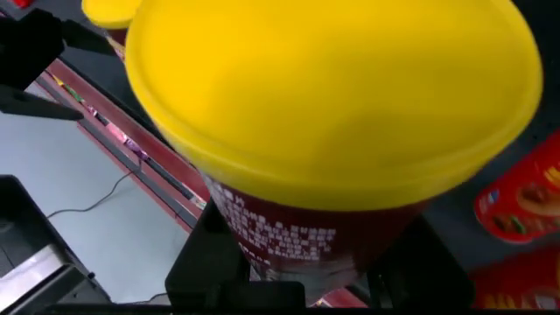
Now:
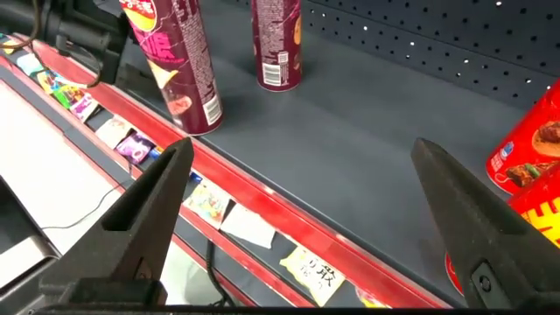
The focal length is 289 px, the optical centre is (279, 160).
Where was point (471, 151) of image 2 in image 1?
[462, 188]
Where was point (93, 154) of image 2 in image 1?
[105, 139]
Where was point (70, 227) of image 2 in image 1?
[88, 211]
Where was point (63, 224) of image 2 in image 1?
[81, 207]
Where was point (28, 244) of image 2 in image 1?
[47, 253]
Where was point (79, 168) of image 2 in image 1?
[92, 152]
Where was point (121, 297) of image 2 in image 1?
on the gripper
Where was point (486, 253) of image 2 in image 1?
on the gripper
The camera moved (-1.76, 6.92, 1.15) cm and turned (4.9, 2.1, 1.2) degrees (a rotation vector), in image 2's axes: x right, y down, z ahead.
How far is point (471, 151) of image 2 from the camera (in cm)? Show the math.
Match in image 1: (462, 188)
Lens distortion: small
With the camera's turn undone = (462, 188) rotated by (-4.9, -2.1, -1.2) degrees = (450, 209)
Parallax in y = 209 − 151 = 58 px
Pixels from centre = 209 − 160 = 49 px
Depth = (focal length × move down − pixels from centre × move ahead) / parallax = (289 × 6.92 − 49 × 1.15) / 58 = (1999.88 − 56.35) / 58 = 1943.53 / 58 = 33.5 cm
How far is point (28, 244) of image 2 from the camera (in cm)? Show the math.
Match in image 1: (47, 253)
Lens distortion: small
With the camera's turn undone = (47, 253) rotated by (-4.9, -2.1, -1.2) degrees = (23, 290)
Parallax in y = 290 − 244 = 46 px
Pixels from centre = 290 − 160 = 130 px
Depth = (focal length × move down − pixels from centre × move ahead) / parallax = (289 × 6.92 − 130 × 1.15) / 46 = (1999.88 − 149.5) / 46 = 1850.38 / 46 = 40.2 cm
